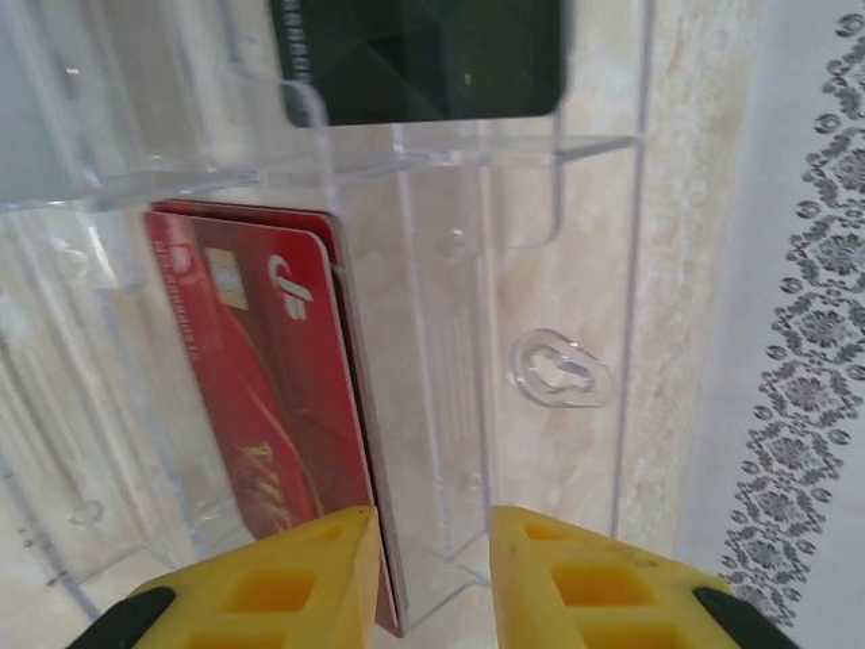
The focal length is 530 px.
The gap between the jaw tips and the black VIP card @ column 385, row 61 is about 7.7 centimetres.
